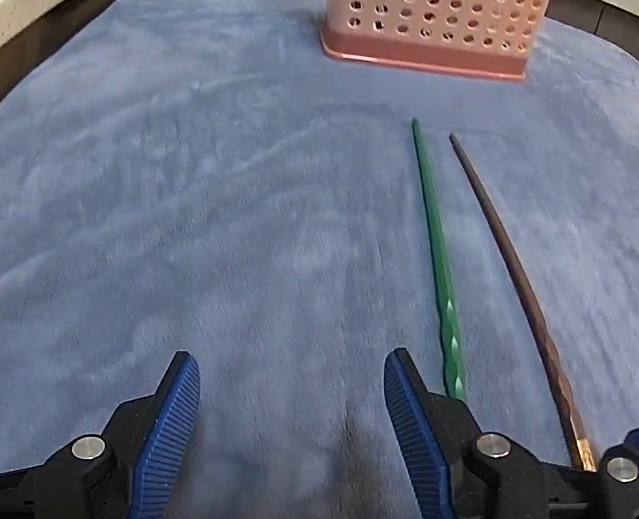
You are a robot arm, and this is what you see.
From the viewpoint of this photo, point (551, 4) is 67.2 centimetres away.
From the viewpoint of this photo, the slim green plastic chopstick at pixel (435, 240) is 22.1 centimetres away.
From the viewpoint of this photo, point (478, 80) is 34.7 centimetres away.
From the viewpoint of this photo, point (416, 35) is 32.1 centimetres away.
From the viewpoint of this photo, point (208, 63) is 31.0 centimetres away.
